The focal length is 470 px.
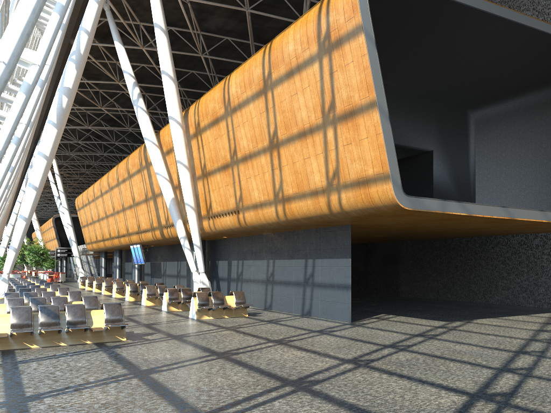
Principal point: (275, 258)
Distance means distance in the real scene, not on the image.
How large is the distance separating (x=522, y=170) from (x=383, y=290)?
11089mm

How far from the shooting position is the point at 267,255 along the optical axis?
62.5ft

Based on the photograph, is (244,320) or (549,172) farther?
(549,172)

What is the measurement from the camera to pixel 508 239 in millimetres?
21469

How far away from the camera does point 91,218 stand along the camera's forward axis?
39.7m

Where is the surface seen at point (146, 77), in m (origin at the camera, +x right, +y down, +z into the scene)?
(-10.93, -15.24, 40.08)

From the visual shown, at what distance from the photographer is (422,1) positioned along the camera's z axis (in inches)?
459

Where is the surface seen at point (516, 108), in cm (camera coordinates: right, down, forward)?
(996, -618, 1957)

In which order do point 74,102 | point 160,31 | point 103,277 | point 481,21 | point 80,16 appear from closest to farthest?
1. point 481,21
2. point 160,31
3. point 80,16
4. point 103,277
5. point 74,102

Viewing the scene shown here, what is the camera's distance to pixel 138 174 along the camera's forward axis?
26.0 m

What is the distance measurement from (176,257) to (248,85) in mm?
15781

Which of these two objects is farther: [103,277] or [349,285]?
[103,277]

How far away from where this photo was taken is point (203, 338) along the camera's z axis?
1143 centimetres

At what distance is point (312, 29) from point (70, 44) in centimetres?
2124

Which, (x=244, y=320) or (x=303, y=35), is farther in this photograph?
(x=244, y=320)

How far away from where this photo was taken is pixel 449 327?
1361 cm

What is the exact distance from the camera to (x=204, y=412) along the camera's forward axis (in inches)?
223

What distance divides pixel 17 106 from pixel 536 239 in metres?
20.6

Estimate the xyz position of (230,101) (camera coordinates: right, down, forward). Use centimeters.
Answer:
(-148, -515, 1565)

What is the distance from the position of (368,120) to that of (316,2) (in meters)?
21.6

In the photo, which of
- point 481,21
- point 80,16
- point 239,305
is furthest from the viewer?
point 80,16

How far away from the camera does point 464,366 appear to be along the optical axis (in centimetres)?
831

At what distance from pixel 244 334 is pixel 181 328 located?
2.15 metres
